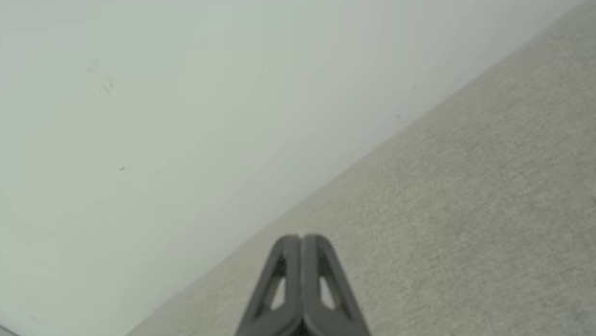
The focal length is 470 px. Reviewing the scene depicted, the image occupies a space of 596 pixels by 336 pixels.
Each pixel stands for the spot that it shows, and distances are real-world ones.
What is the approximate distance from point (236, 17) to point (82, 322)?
753 mm

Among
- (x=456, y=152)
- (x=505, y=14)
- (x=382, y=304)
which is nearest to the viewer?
(x=382, y=304)

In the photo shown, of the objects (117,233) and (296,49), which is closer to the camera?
(296,49)

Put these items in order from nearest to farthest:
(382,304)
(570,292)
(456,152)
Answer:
(570,292) < (382,304) < (456,152)

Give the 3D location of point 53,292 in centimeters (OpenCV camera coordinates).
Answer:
(-50.7, 25.6, 94.5)

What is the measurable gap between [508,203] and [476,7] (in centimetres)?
36.7

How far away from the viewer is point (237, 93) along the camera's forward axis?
0.662 meters

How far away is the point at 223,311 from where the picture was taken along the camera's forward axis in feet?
1.513

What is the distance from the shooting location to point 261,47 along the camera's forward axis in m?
0.625

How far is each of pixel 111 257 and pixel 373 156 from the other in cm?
60.1

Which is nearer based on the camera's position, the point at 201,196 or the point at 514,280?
the point at 514,280

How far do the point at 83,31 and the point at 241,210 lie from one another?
0.338 m

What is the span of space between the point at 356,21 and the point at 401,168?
256mm

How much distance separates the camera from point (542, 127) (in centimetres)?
30.2

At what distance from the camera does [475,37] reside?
1.915ft

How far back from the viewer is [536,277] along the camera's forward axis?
0.736 ft

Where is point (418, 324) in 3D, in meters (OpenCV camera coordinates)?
(0.069, 0.088, 0.258)

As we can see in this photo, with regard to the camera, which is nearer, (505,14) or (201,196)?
(505,14)

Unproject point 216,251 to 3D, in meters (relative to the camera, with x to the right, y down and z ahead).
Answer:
(-0.143, 0.146, 0.821)

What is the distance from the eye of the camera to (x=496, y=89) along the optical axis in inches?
15.33

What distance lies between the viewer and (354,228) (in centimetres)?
38.8

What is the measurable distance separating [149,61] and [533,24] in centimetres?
48.5

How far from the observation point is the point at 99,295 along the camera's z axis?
36.60 inches
